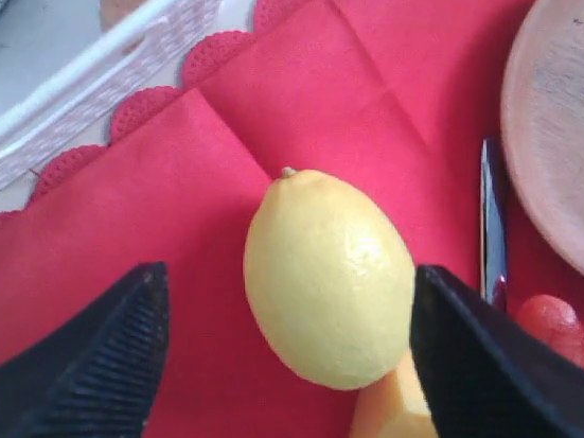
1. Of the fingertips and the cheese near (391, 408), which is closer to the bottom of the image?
the cheese near (391, 408)
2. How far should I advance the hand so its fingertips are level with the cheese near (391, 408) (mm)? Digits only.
32
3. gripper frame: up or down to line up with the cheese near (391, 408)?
down
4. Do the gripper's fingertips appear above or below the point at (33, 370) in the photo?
above
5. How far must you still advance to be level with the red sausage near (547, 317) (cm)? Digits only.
5.6
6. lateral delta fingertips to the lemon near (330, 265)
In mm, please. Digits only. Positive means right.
+10
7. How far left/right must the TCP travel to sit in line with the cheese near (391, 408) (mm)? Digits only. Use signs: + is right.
+32
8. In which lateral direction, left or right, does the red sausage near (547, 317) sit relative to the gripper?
right
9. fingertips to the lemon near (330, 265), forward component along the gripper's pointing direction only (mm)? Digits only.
34
